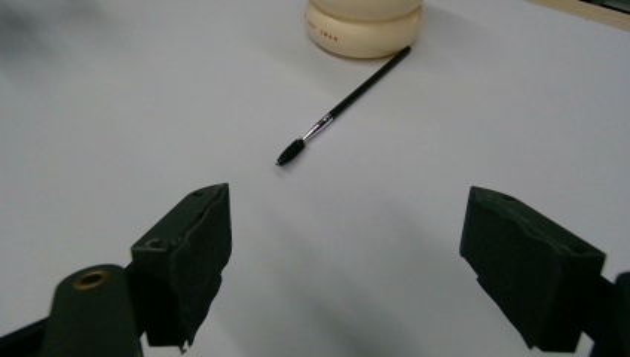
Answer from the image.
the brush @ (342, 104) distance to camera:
9.1 inches.
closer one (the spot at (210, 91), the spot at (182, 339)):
The spot at (182, 339).
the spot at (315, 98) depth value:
9.4 inches.
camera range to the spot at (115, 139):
8.6 inches.
